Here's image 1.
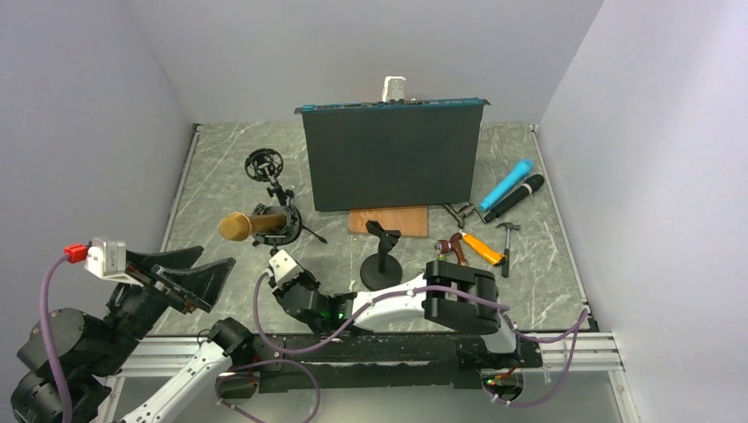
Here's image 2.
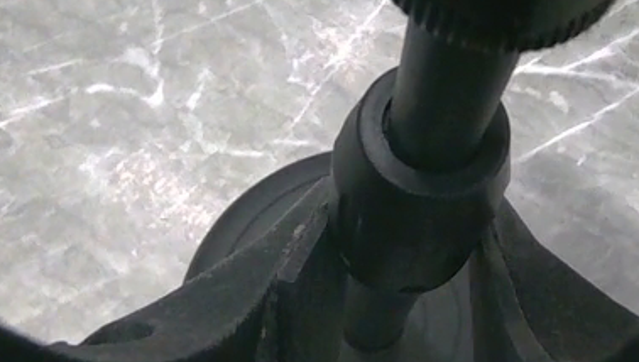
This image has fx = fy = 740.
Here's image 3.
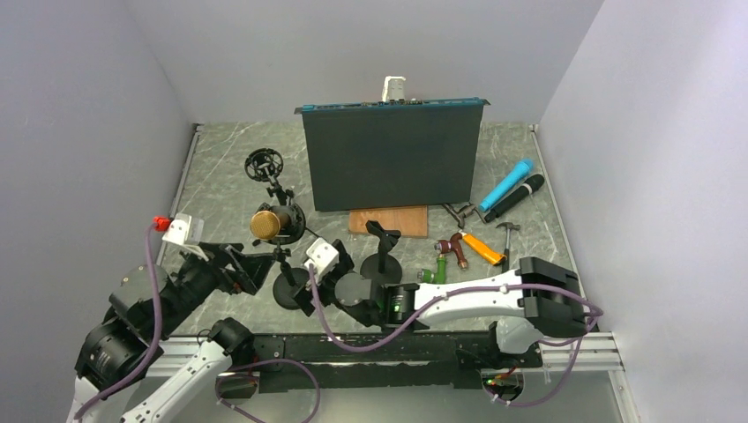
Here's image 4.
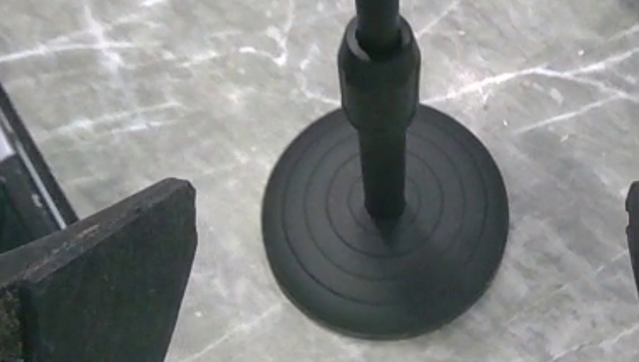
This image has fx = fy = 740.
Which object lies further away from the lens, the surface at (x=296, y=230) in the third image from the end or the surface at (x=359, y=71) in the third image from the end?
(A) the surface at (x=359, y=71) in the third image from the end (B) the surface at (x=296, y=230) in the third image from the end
(A)
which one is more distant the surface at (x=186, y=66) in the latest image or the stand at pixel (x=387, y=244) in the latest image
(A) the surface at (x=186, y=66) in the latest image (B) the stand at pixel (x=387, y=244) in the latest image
(A)
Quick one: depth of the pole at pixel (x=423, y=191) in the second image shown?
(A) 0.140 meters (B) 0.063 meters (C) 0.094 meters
(C)
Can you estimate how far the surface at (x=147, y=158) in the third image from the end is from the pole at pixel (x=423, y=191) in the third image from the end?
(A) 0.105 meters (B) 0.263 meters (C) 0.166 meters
(C)
